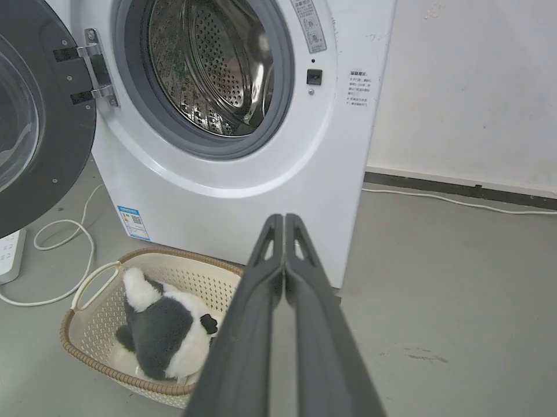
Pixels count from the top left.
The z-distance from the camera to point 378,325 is 62.3cm.
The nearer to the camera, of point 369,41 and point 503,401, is point 369,41.
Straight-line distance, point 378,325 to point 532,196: 74.3cm.
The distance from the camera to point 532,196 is 91.2cm.
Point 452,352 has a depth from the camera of 57.2cm.
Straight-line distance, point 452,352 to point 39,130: 87.8cm.
